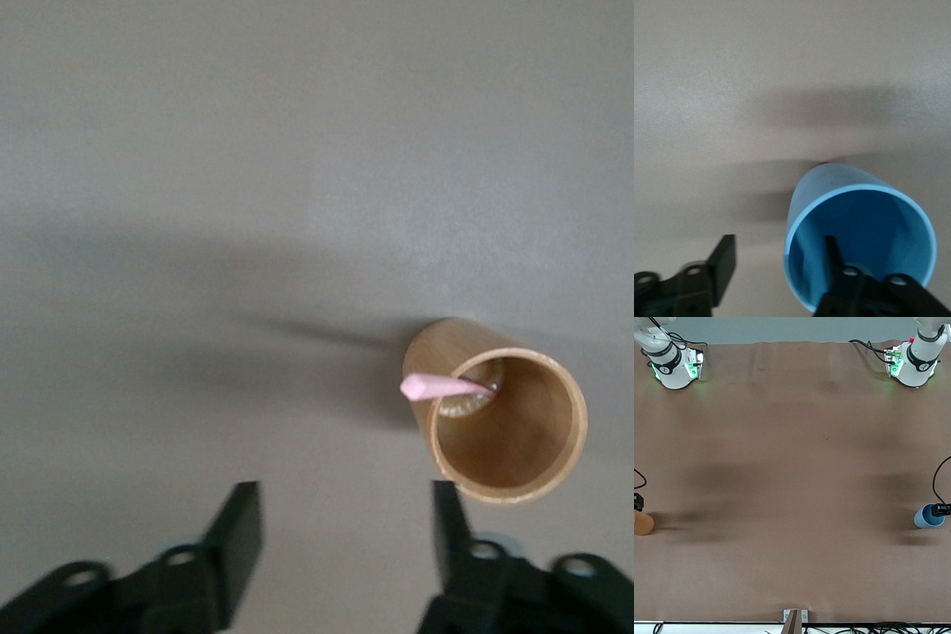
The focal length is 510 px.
(1) what's the in-plane offset to the chopstick seen at (440, 389) from the tool tip's line
Answer in cm. Digits only. Count right and down as positive.
Solution: +4.2, -1.5
(2) How far should the end effector advance along its axis to be level with the chopstick seen at (440, 389) (cm)? Digits only.
Solution: 9.0
